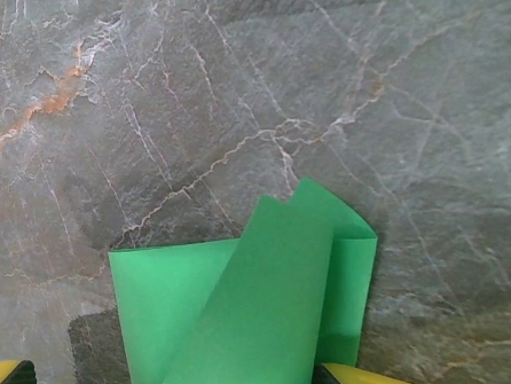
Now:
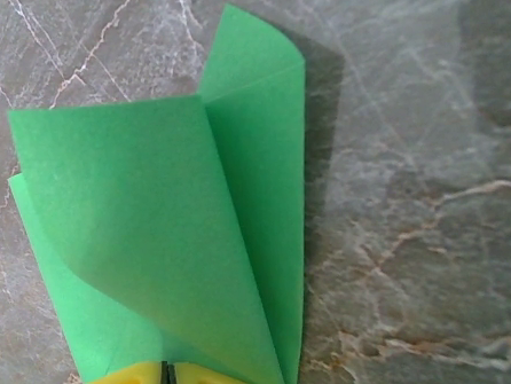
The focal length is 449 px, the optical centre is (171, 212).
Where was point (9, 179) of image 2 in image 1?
[108, 254]
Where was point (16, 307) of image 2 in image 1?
[96, 358]
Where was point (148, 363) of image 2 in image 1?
moved
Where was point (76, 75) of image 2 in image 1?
[183, 190]
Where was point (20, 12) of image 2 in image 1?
[138, 132]
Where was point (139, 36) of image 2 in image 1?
[244, 175]
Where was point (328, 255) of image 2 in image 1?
[389, 367]
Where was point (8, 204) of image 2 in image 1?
[102, 274]
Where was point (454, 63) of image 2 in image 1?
[497, 252]
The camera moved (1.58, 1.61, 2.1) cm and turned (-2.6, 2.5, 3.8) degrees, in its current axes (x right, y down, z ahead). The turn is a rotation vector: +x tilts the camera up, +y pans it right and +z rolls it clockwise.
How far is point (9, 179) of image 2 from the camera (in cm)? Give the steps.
Match in image 1: (108, 254)
Lens distortion: small
Corrected for the turn = (108, 254) rotated by (2.6, -2.5, -3.8) degrees = (90, 238)
Parallax in x = 90 - 9 = 81 px
Pixels from centre = 90 - 171 = -81 px
Depth = (focal length × move right - pixels from centre × move ahead) / parallax = (449 × 1.58 - (-81) × 2.1) / 81 = (709.42 - (-170.1)) / 81 = 879.52 / 81 = 10.9 cm
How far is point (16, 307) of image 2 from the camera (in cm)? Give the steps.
Match in image 1: (96, 358)
Lens distortion: small
Corrected for the turn = (96, 358) rotated by (2.6, -2.5, -3.8) degrees = (86, 342)
Parallax in x = 86 - 16 = 70 px
Pixels from centre = 86 - 171 = -85 px
Depth = (focal length × move right - pixels from centre × move ahead) / parallax = (449 × 1.58 - (-85) × 2.1) / 70 = (709.42 - (-178.5)) / 70 = 887.92 / 70 = 12.7 cm
